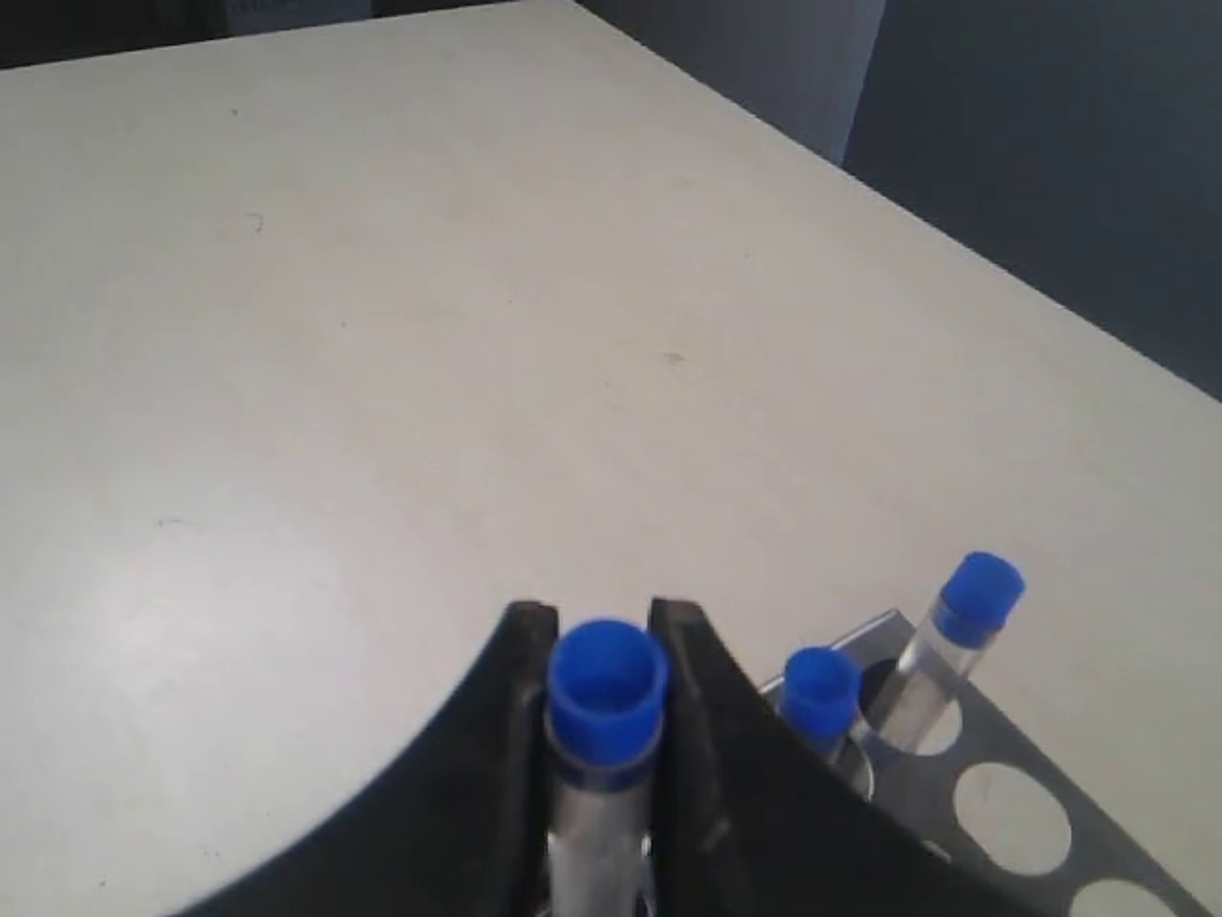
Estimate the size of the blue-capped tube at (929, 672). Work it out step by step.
Physical size: about 4.4 cm
Opposite edges: (884, 741), (1004, 559)
Size in pixels = sqrt((1004 - 884)^2 + (741 - 559)^2) = 218 px
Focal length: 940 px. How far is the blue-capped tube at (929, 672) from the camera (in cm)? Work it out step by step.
Depth = focal length * physical size / size in pixels = 940 * 4.4 / 218 = 19.0 cm
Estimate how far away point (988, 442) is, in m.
0.383
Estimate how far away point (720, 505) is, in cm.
34.4
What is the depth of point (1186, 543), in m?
0.350
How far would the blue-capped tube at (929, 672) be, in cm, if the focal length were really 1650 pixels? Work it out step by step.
Depth = focal length * physical size / size in pixels = 1650 * 4.4 / 218 = 33.3 cm
